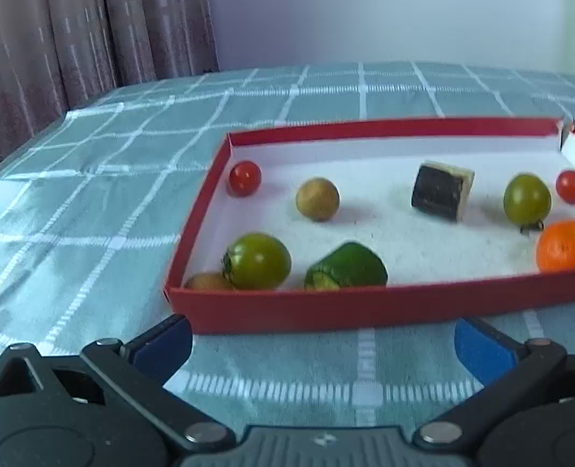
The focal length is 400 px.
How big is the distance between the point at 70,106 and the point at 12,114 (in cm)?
15.7

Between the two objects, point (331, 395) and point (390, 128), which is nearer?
point (331, 395)

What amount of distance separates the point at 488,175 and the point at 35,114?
3.282 ft

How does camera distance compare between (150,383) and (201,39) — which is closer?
(150,383)

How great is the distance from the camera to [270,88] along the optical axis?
0.537 meters

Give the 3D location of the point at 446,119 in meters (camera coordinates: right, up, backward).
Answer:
(0.139, 0.101, -0.324)

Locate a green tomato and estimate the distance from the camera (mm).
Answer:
[528,198], 232 mm

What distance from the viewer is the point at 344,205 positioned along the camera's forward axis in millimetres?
290

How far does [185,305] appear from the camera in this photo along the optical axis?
0.627ft

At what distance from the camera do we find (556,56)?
2.911 feet

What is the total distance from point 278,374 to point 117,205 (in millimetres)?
227

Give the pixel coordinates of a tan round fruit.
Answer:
(317, 199)

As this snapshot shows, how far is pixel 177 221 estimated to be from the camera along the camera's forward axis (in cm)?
30.1

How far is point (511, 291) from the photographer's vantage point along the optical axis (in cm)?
17.5

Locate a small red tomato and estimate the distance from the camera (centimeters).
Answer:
(245, 179), 30.7 centimeters

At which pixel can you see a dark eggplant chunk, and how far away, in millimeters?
(442, 191), 246 millimeters

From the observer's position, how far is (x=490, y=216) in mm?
261

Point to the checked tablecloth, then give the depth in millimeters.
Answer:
(84, 160), 425 millimeters

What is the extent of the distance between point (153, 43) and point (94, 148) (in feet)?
2.948

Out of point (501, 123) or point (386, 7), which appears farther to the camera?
point (386, 7)

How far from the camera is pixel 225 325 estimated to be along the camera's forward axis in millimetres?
197

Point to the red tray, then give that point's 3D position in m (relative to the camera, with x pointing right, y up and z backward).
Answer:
(422, 303), at (0.063, -0.033, -0.180)

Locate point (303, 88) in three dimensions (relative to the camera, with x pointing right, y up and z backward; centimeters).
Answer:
(2.0, 20.4, -53.8)
